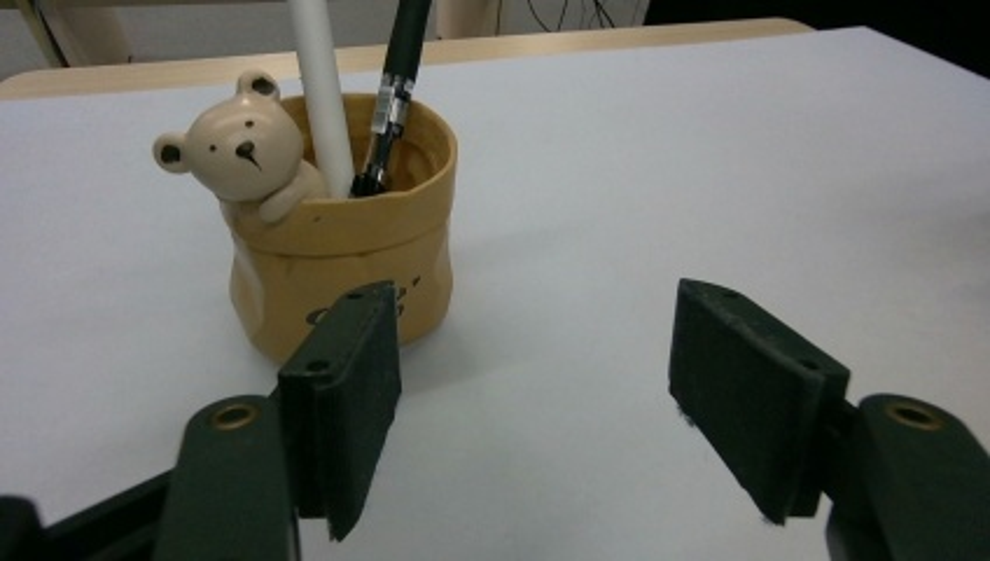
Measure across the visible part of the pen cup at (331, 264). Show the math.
True size ≈ 8.6 cm
Edge pixels: (238, 314), (451, 201)
Size in pixels = √((451 - 238)² + (314 - 201)²) = 241 px
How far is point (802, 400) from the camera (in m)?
0.068
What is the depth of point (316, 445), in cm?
7.0
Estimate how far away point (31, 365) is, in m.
0.182
